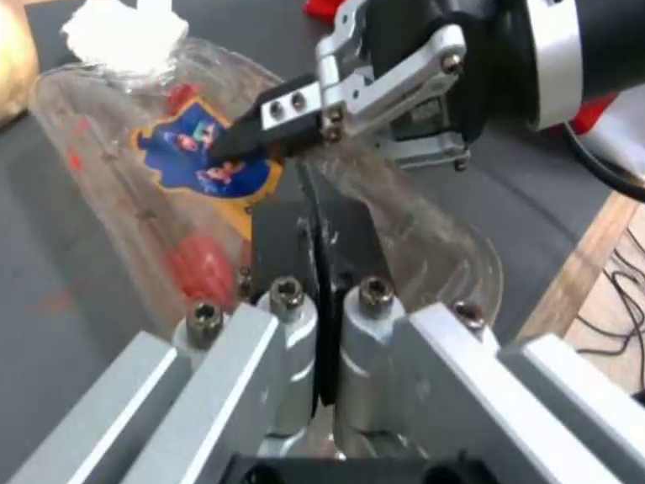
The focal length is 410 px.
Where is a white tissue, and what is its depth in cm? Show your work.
Location: (113, 35)
Opposite edges: (66, 38), (188, 30)
Span in pixels = √((188 - 66)² + (38 - 30)²) = 122 px
True span ≈ 8.0 cm
Depth = focal length × true span / span in pixels = 410 × 8.0 / 122 = 26.9 cm
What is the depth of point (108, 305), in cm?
16.5
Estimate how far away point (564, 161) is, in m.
0.27
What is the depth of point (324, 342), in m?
0.10
